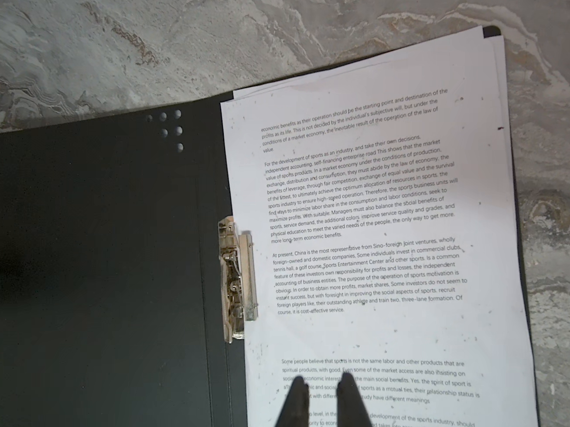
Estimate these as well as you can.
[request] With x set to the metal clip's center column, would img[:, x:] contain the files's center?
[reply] Yes.
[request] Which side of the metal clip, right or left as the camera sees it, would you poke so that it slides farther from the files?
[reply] Right.
